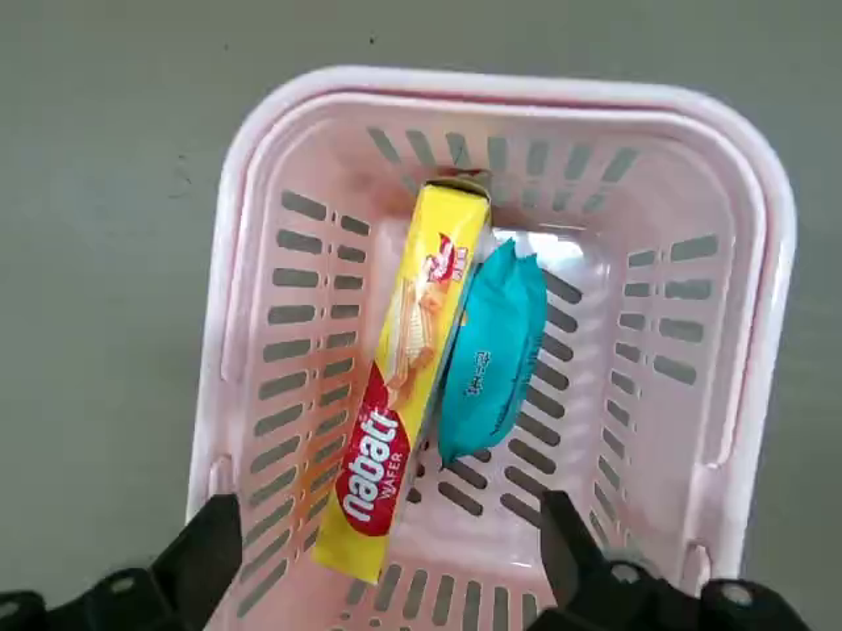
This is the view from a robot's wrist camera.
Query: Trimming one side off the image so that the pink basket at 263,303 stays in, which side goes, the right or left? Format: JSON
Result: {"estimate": "right"}
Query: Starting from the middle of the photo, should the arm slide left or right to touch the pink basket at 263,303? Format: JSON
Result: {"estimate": "left"}
